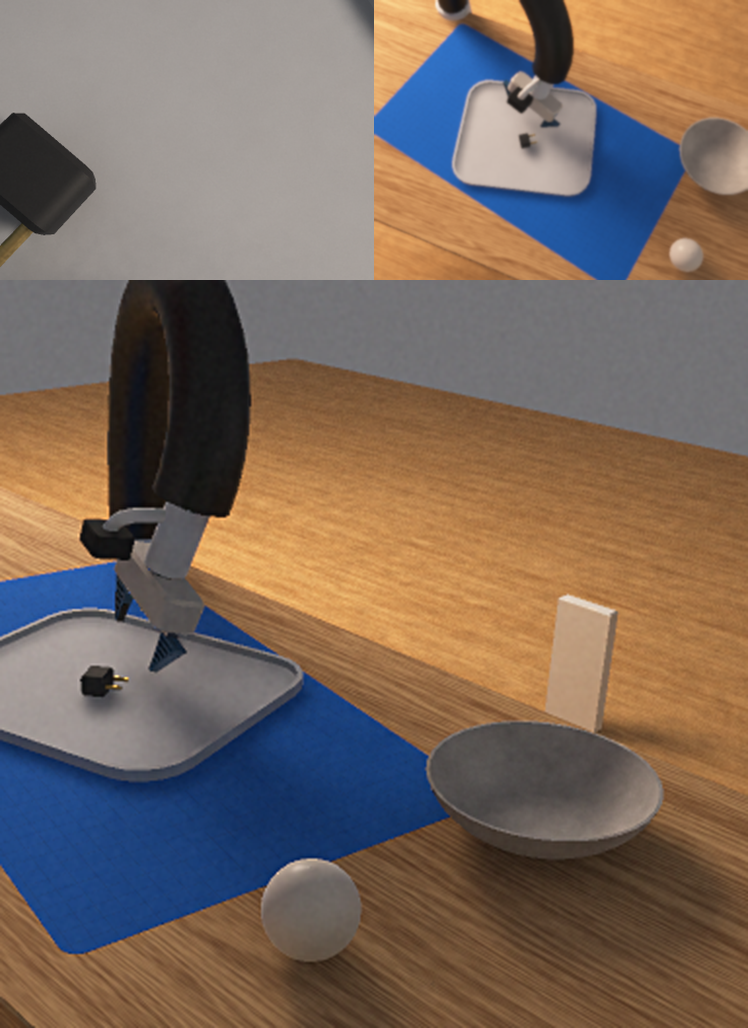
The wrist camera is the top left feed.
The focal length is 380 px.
Query: how far away is the tray at (206, 159) from the plug at (22, 182)
Result: 6.2 centimetres
Query: which is deeper the plug at (22, 182) or the tray at (206, 159)
Result: the tray
Query: I'm trying to figure out if the surface at (47, 262) or the surface at (250, 21) is closer to the camera. Which?
Result: the surface at (47, 262)
Query: What depth does the camera see the surface at (240, 90) at?
Result: 14.7 centimetres
Query: From this vantage point, how far off is the surface at (223, 242)?
Result: 13.0 centimetres
Query: Tell me if the surface at (156, 62) is beyond 22 centimetres from the camera.
Result: no
Query: What distance is the surface at (366, 54) from the camera at?
Result: 16.1 centimetres
